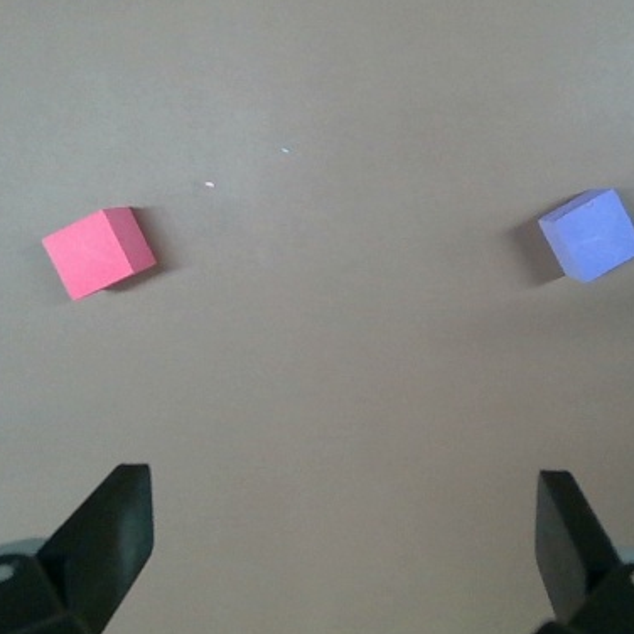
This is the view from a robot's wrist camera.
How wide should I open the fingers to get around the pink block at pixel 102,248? ~3.0 in
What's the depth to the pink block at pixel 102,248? ~21.7 in
